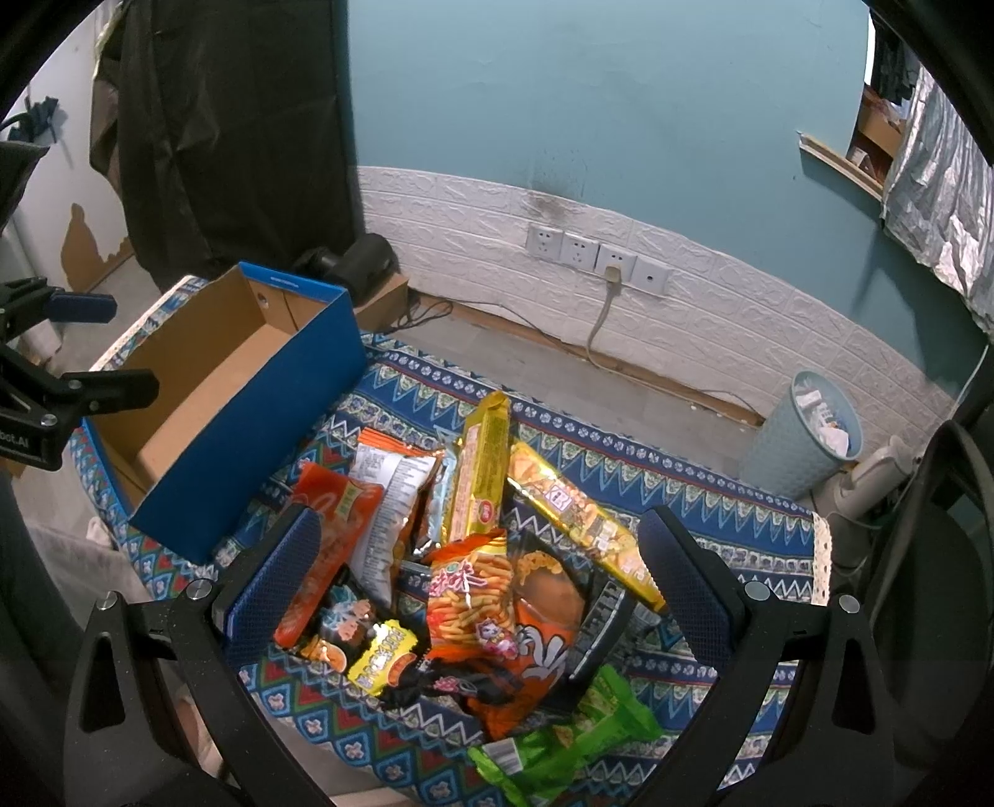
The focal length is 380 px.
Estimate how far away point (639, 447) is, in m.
0.38
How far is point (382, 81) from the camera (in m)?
0.65
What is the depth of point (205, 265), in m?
0.64
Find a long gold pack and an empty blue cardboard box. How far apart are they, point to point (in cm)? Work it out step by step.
Long gold pack: pixel (482, 466), depth ≈ 32.8 cm
Empty blue cardboard box: pixel (249, 398), depth ≈ 29.1 cm
Difference across the image ≈ 21.1 cm
Depth difference = 32.8 - 29.1 = 3.7 cm
Straight-line distance = sqrt(difference across the image^2 + depth difference^2) = sqrt(21.1^2 + 3.7^2) = 21.4 cm
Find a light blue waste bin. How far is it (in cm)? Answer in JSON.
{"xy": [808, 429], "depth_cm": 53.7}
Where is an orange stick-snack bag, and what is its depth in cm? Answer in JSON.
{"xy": [473, 596], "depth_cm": 21.4}
